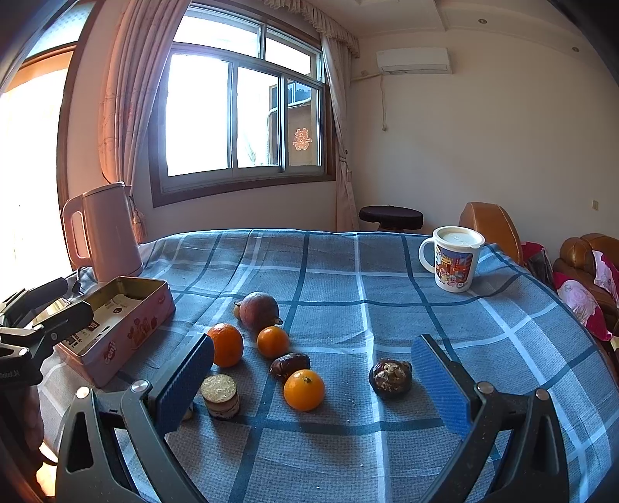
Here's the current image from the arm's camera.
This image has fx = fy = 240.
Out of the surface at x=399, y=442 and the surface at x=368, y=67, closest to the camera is the surface at x=399, y=442.
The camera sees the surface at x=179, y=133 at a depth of 110.2 centimeters.
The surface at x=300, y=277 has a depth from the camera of 43.3 centimeters.
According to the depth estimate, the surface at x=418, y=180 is 214.5 centimeters from the camera.
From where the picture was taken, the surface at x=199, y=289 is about 39.7 centimeters away.
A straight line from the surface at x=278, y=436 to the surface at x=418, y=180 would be 249.9 centimeters long.
